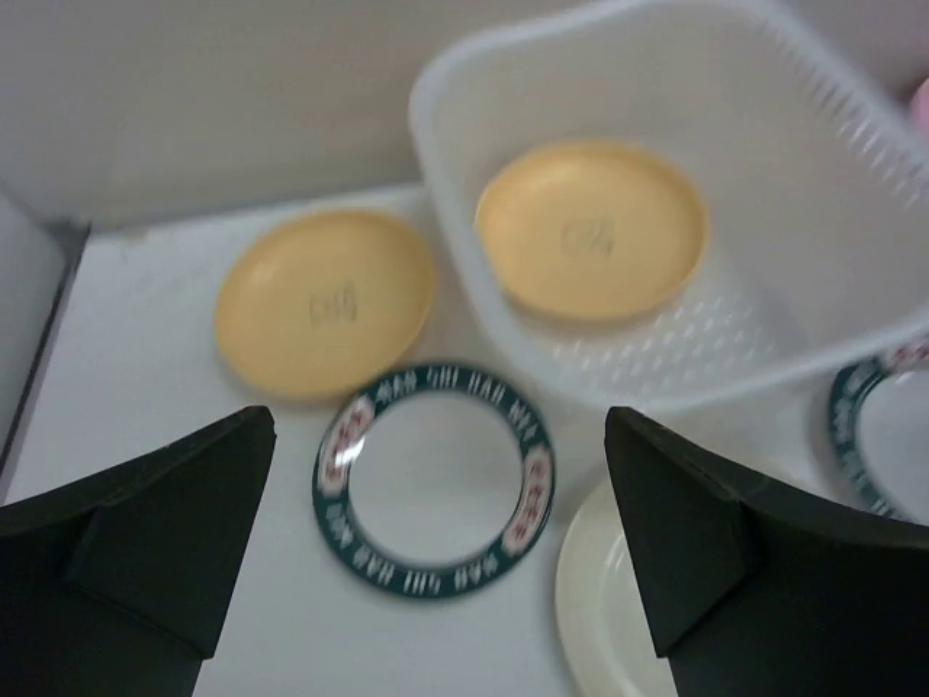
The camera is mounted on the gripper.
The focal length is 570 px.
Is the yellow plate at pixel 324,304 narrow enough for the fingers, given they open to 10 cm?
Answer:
No
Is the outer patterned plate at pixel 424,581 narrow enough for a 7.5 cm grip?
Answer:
No
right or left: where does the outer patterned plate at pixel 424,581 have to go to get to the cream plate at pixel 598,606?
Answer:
Right
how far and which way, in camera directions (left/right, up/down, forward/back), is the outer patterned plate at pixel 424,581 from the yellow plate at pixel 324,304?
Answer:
Right: 10.1 cm / down: 20.0 cm / back: 13.2 cm
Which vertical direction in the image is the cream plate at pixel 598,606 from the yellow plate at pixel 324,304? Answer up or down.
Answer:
Down
